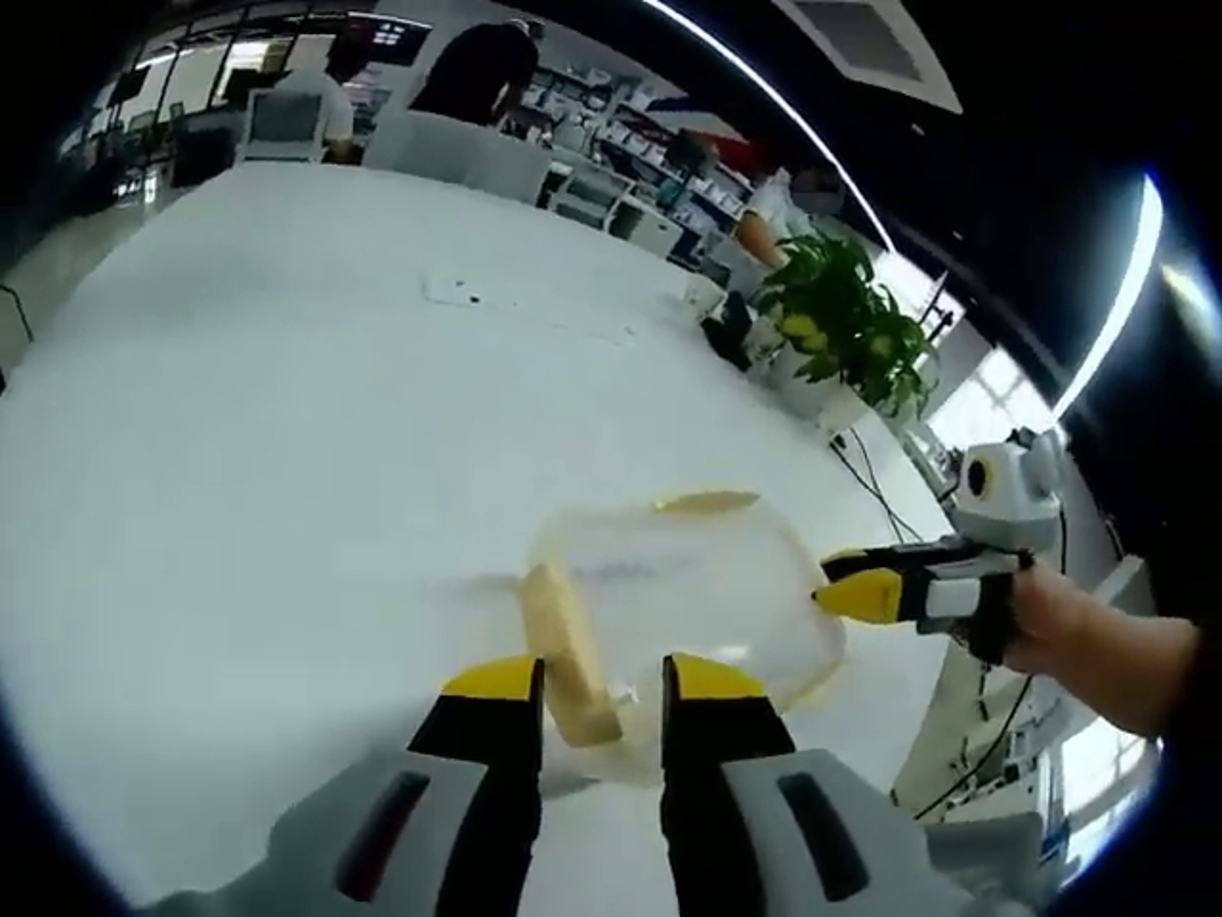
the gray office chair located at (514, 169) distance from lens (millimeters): 751
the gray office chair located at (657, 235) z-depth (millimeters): 2830
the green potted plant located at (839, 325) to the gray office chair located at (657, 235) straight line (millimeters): 2830
